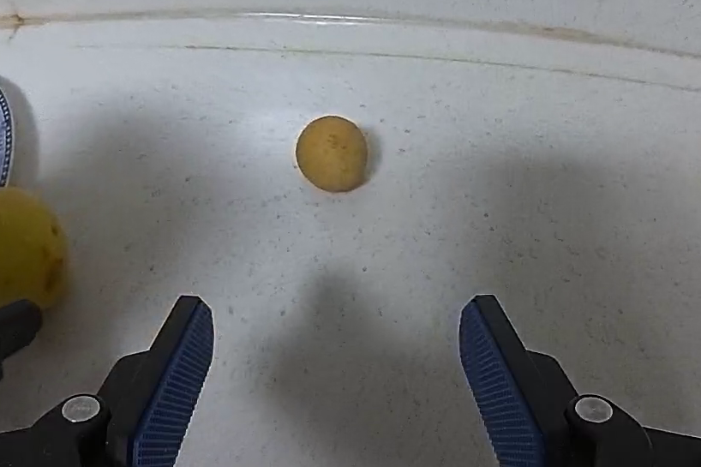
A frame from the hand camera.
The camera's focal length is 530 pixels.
[request] Measuring each object's horizontal distance from the right edge of the image, which is closer, the small yellow fruit seen at <330, 152> or the big yellow fruit seen at <7, 245>?
[reply] The small yellow fruit
[request] Which side edge of the image is the small yellow fruit seen at <330, 152> not nearer to than the big yellow fruit seen at <7, 245>, right or left?
[reply] Left
